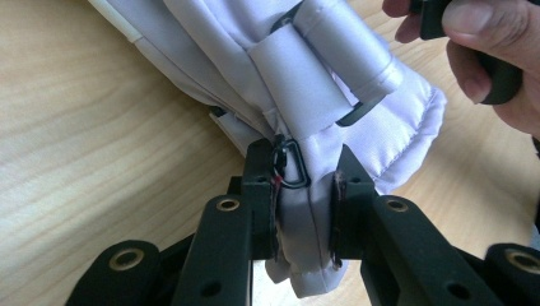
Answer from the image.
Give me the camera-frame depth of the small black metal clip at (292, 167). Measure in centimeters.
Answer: 8.6 cm from the camera.
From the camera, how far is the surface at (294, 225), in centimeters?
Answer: Around 8.7 cm.
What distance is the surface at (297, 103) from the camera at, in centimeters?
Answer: Its depth is about 8.1 cm.
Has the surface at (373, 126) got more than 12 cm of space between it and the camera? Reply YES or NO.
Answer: YES
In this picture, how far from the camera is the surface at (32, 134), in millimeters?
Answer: Looks like 105 mm.
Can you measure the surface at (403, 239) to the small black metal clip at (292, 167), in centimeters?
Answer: Straight line: 3.7 cm.
